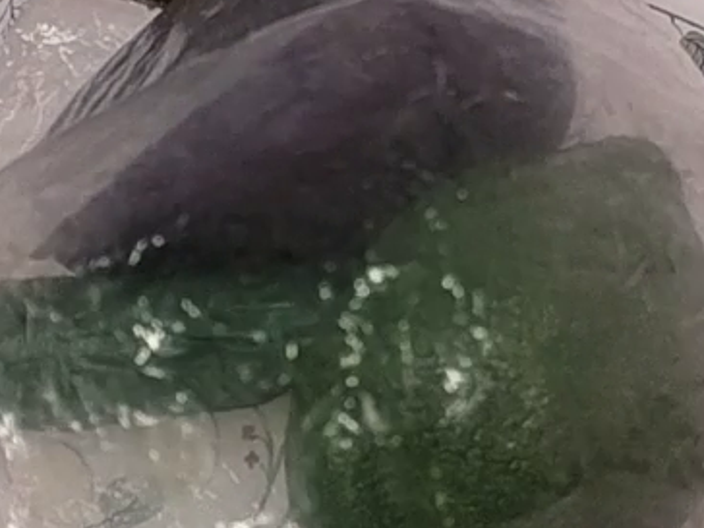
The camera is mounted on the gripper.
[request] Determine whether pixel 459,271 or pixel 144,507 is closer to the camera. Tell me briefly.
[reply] That would be pixel 459,271.
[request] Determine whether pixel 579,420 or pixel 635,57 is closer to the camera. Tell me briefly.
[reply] That would be pixel 579,420.
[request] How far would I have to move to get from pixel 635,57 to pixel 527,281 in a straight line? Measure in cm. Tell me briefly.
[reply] Around 8.9 cm, point to point.
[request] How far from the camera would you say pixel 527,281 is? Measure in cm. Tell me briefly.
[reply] I'd say 10.3 cm.
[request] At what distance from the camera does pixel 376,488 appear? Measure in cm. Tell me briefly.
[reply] Roughly 10.1 cm from the viewpoint.
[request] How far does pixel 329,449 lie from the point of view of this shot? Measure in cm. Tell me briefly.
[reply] The depth is 10.4 cm.
